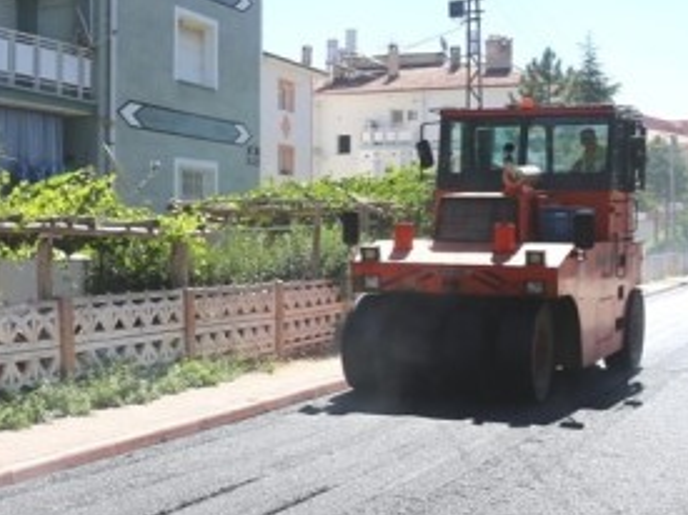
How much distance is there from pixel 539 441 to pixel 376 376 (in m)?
2.89

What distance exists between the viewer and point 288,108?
48136mm

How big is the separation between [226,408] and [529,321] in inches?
123

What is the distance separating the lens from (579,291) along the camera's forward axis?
473 inches

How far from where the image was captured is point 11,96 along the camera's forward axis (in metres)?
19.3

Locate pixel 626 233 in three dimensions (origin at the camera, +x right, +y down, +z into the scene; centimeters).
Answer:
(349, -30, 1453)

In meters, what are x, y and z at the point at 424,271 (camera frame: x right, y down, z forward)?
(0.80, 0.14, 11.67)

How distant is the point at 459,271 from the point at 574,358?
1.80 m

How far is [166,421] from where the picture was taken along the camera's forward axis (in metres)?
9.91

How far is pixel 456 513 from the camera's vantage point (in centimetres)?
688

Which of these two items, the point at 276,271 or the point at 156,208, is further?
the point at 156,208

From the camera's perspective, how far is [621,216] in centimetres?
1404

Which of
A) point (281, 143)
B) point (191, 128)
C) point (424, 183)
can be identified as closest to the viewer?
point (424, 183)

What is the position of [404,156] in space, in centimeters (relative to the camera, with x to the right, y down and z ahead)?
(333, -585, 6569)

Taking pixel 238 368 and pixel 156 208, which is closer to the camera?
pixel 238 368

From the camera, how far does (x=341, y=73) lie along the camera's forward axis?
74.1 m

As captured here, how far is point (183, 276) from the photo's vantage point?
45.0 feet

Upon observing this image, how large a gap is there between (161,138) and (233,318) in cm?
1001

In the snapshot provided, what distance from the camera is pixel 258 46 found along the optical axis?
89.5 ft

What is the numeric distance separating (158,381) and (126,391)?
787 mm

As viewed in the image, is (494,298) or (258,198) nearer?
(494,298)

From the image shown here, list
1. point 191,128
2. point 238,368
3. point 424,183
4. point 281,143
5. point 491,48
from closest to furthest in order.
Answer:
1. point 238,368
2. point 424,183
3. point 191,128
4. point 281,143
5. point 491,48

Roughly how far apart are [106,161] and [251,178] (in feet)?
19.8
